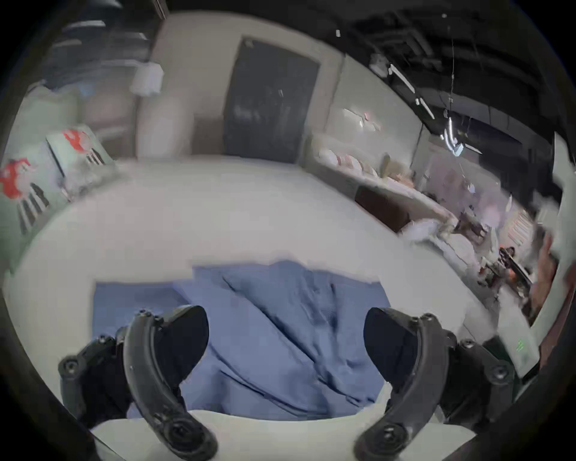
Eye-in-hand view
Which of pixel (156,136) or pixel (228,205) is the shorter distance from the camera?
pixel (228,205)
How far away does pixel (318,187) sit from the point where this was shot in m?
1.0
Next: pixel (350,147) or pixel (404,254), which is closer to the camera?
pixel (404,254)
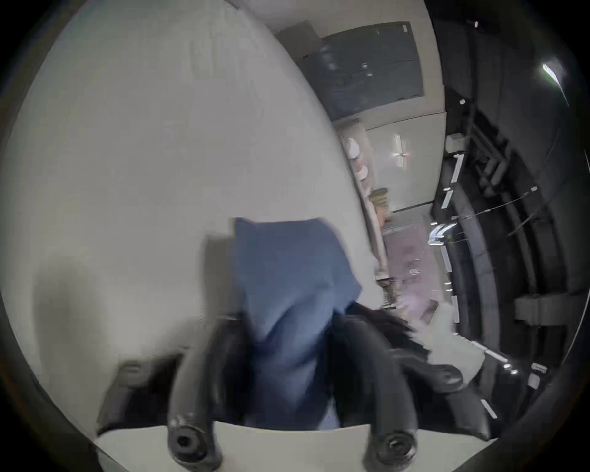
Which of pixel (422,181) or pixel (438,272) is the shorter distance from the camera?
pixel (422,181)
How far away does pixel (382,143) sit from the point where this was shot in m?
3.0
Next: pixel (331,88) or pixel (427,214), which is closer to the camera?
pixel (331,88)
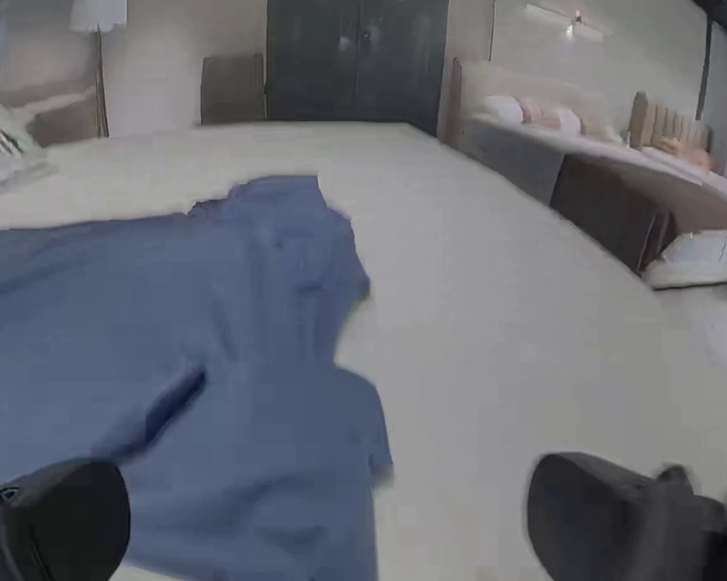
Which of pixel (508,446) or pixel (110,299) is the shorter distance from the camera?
pixel (508,446)
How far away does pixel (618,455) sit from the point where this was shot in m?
0.2
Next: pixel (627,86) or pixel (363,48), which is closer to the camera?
pixel (363,48)
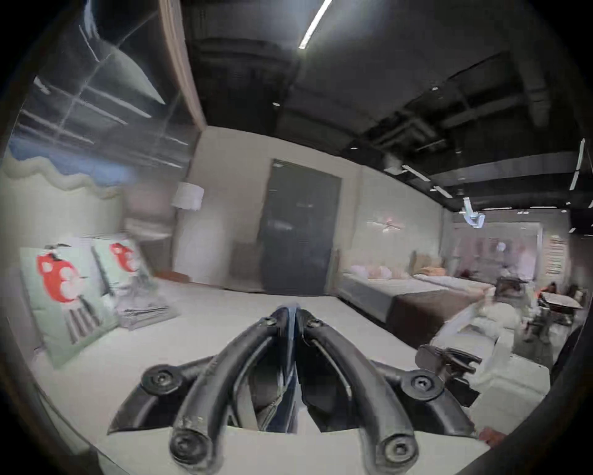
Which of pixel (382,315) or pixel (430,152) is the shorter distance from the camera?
pixel (382,315)
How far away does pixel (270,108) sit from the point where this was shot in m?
2.8
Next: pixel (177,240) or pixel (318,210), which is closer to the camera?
pixel (177,240)
